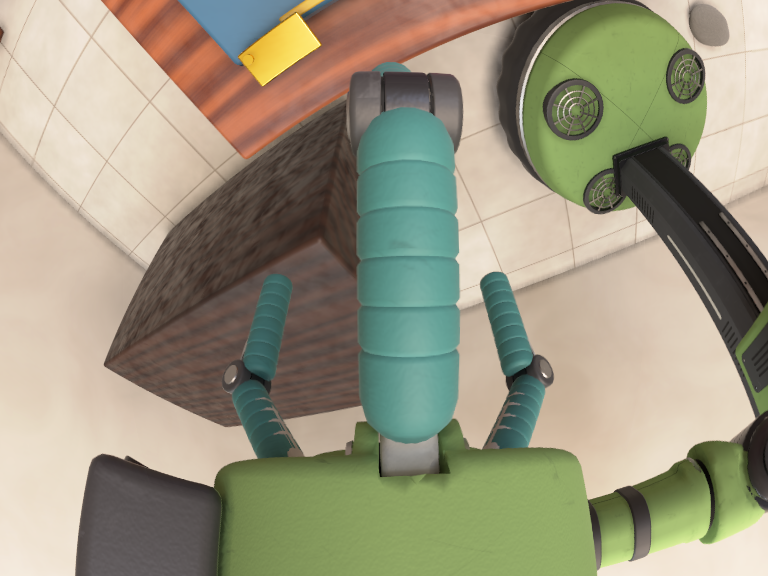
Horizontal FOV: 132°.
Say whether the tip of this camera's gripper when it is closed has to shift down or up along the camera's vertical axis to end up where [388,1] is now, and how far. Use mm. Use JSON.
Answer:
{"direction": "up", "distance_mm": 271}

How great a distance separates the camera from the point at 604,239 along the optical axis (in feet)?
3.585

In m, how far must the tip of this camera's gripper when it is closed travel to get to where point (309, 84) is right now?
0.297

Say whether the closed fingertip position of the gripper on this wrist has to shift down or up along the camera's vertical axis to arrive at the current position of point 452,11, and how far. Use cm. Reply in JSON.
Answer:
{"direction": "up", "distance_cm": 26.7}

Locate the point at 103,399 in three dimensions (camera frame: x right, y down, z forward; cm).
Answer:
(-96.9, 38.5, 81.6)

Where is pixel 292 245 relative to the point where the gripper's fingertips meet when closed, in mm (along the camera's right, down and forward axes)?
(-114, -29, 266)

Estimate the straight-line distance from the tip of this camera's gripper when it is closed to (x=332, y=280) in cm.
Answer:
30.5

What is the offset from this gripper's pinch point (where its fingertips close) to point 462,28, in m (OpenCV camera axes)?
(0.082, -0.255, 0.145)

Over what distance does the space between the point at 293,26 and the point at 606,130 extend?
652mm

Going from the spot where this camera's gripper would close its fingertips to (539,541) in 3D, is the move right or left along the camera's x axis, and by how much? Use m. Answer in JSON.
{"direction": "right", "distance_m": 0.019}

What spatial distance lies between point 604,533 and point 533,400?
0.209 metres

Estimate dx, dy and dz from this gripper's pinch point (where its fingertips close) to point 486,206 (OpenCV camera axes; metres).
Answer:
(0.322, -0.234, 0.866)

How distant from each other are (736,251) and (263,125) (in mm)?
763

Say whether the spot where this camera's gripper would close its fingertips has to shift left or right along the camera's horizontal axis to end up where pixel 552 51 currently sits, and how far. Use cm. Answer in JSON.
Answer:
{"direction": "right", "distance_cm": 31.9}

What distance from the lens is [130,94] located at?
628 millimetres

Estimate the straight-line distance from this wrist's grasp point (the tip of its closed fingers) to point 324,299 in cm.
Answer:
33.9

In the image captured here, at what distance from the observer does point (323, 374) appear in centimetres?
63.3

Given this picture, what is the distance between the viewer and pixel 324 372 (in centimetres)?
62.7

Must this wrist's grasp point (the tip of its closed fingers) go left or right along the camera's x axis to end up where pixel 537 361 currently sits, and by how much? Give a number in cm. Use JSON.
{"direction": "right", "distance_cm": 5.8}

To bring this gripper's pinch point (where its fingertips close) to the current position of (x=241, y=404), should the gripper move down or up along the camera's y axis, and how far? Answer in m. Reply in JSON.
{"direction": "down", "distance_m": 0.063}
